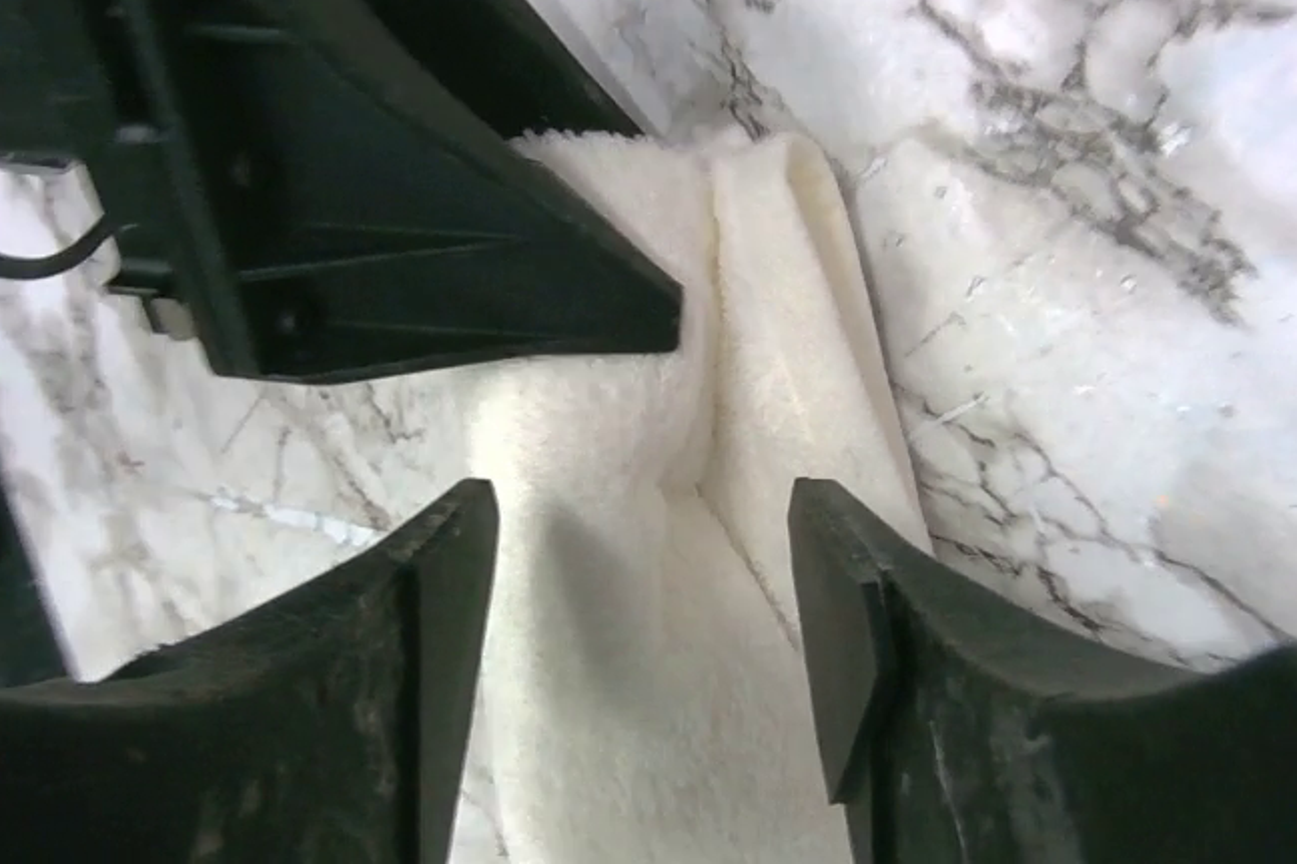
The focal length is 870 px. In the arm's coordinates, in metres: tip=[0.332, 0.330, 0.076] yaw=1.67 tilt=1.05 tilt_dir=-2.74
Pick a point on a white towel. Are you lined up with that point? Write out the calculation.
White towel: at (640, 732)
Going straight down, the gripper lands at: (732, 491)
Offset right in the picture ≈ -0.011 m
Offset up in the picture ≈ -0.045 m
Picture right, in the arm's axes = (cos(yaw), sin(yaw)) = (cos(1.67), sin(1.67)) = (-0.099, 0.995)
Picture up, in the arm's axes = (-sin(yaw), cos(yaw)) = (-0.995, -0.099)
Move = offset right * picture right + offset up * picture up = -0.011 * (-0.099, 0.995) + (-0.045) * (-0.995, -0.099) = (0.046, -0.006) m
Goal = tip + move = (0.332, 0.330) + (0.046, -0.006) = (0.378, 0.324) m
Distance to move = sqrt(0.046^2 + (-0.006)^2) = 0.046 m
Lined up (within 0.02 m)? 0.046 >= 0.02, so no
